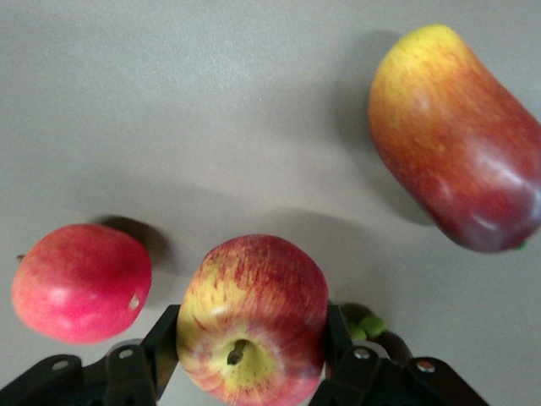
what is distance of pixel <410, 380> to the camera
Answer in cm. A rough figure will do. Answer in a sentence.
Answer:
Seen from the camera, pixel <410, 380> lies at a depth of 10 centimetres.
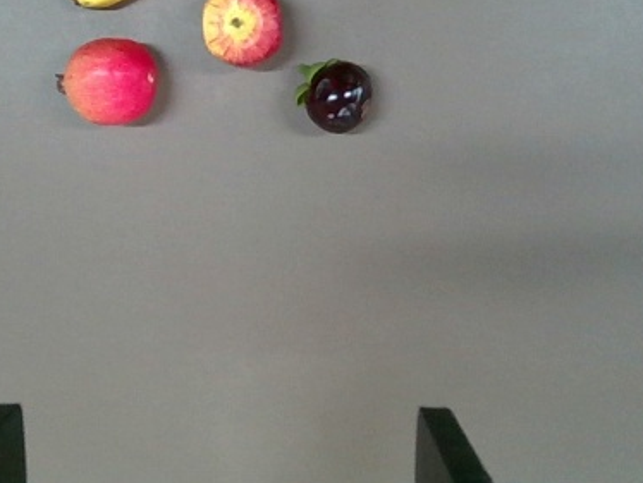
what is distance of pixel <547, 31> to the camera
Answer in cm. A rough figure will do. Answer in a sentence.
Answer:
Seen from the camera, pixel <547, 31> lies at a depth of 59 centimetres.
